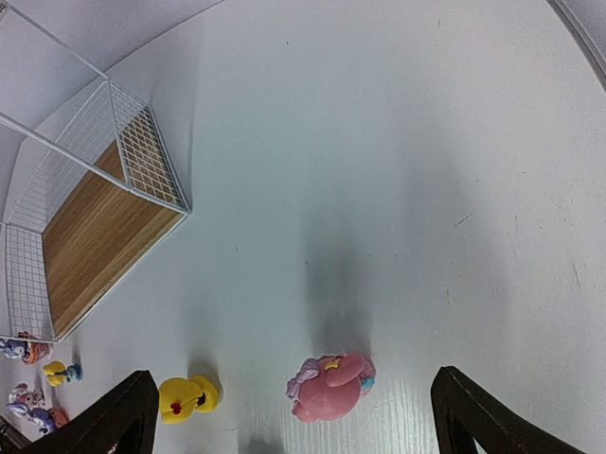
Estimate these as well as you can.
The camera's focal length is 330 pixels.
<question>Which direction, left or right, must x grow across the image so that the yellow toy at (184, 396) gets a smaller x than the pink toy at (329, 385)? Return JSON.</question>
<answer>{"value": "right"}</answer>
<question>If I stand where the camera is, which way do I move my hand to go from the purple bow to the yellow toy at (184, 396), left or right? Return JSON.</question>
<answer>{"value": "left"}</answer>
